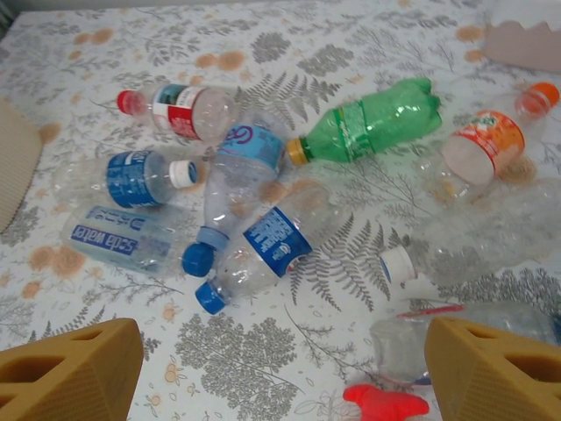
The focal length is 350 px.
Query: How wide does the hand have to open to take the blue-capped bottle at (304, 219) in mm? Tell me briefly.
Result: Approximately 53 mm.
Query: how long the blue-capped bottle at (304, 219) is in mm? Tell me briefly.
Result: I'd put the blue-capped bottle at (304, 219) at 150 mm.
